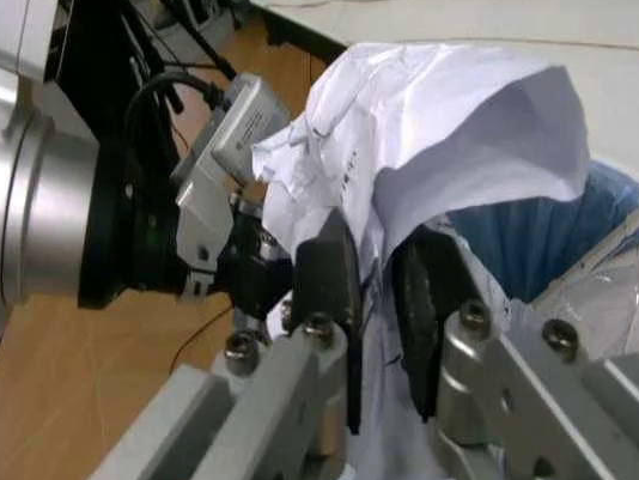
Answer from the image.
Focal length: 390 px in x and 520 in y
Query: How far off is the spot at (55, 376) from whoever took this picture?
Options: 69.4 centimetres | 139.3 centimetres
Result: 139.3 centimetres
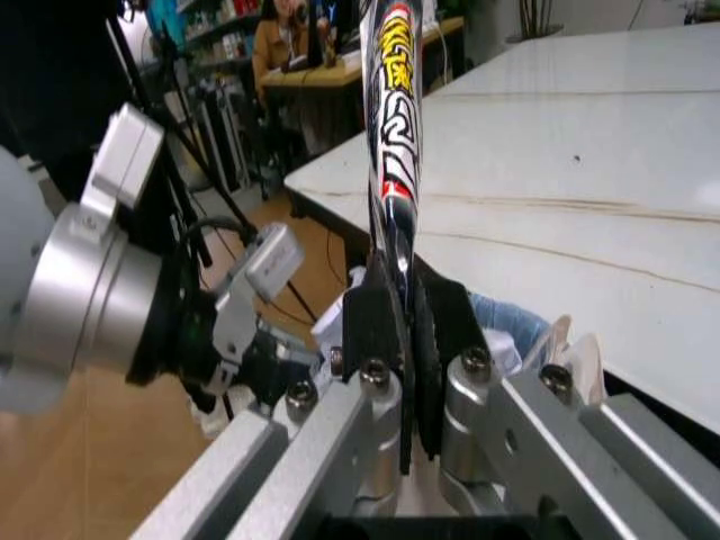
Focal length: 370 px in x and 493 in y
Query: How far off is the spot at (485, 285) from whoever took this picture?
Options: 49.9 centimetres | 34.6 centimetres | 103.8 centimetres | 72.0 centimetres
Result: 34.6 centimetres
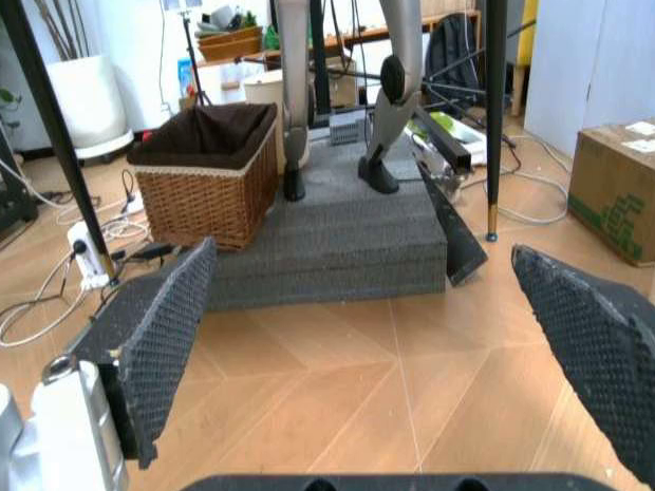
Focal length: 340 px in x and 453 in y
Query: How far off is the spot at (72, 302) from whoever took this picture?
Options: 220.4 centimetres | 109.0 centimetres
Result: 109.0 centimetres
